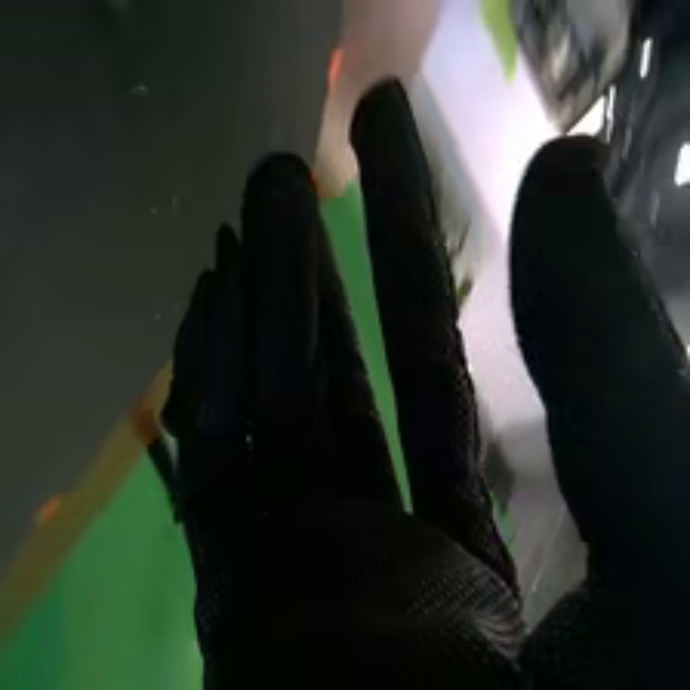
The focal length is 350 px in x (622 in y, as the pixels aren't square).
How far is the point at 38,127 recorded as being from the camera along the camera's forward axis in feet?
0.42

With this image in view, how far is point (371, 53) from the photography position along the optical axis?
0.39 meters

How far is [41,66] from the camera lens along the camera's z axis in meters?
0.12

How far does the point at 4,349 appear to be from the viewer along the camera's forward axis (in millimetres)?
169

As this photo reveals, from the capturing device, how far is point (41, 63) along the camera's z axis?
0.12 metres

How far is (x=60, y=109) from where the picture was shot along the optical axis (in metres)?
0.13

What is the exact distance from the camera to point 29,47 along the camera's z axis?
0.369ft
